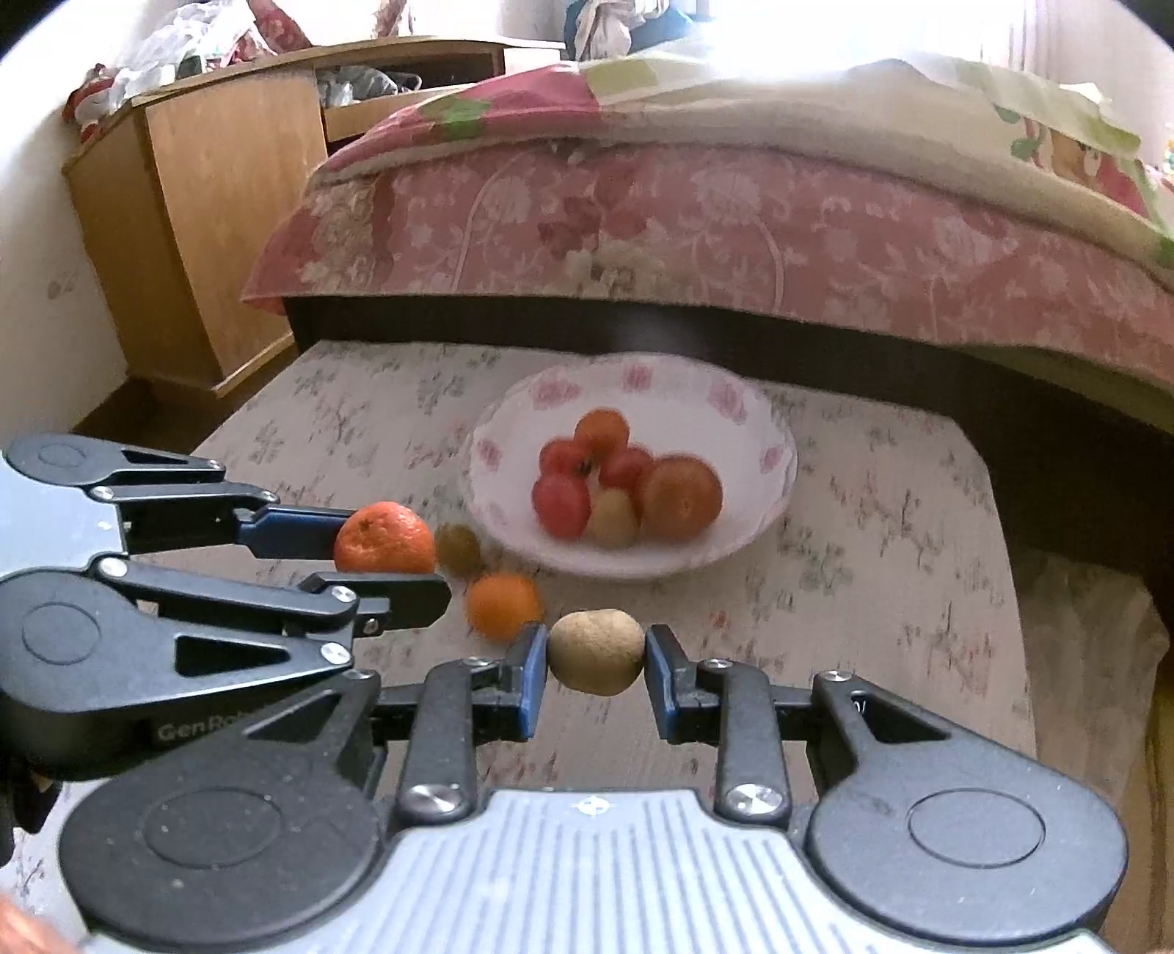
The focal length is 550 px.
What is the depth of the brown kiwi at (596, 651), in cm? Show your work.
Physical span ≈ 2.2 cm
Edge pixels: (596, 610), (596, 695)
Span in pixels = 695 - 610 = 85 px
Depth = focal length * physical span / span in pixels = 550 * 2.2 / 85 = 14.2 cm
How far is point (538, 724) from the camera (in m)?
0.219
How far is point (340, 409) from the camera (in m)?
0.397
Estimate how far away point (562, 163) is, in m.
0.340
